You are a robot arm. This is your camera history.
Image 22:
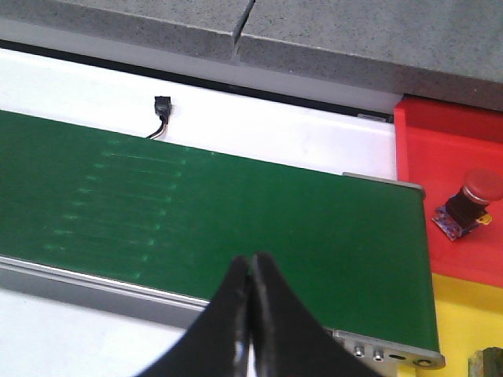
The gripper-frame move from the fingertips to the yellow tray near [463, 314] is 19 centimetres to the right, 17 centimetres down and 20 centimetres forward.
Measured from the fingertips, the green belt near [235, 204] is 22 centimetres away.
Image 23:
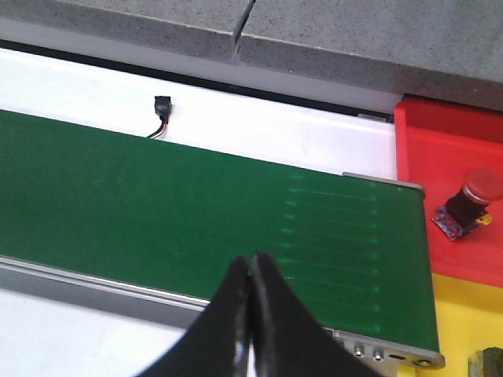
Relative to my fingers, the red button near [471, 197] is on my right.
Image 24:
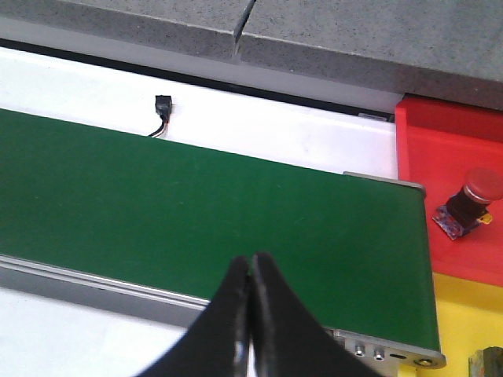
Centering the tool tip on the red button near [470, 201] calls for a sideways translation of 21 centimetres to the right.
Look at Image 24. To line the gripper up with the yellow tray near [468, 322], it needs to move 20 centimetres to the right.
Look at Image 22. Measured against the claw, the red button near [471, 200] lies right.
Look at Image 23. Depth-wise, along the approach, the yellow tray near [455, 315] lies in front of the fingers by 20 centimetres.
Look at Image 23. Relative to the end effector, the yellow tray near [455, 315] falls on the right.
